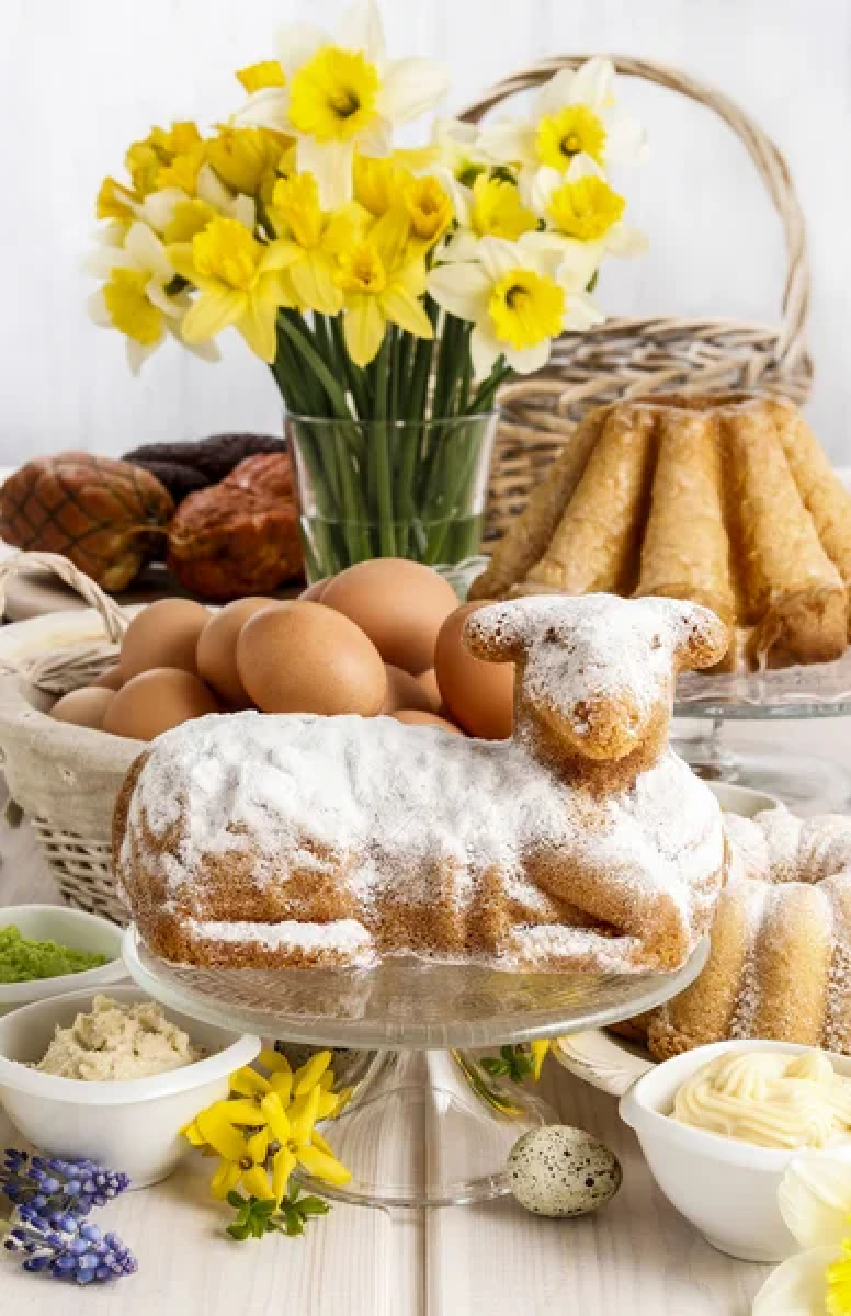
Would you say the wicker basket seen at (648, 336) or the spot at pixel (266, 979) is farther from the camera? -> wicker basket seen at (648, 336)
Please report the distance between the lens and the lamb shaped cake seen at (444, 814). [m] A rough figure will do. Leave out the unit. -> 1.0
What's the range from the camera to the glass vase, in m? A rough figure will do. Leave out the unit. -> 1.5
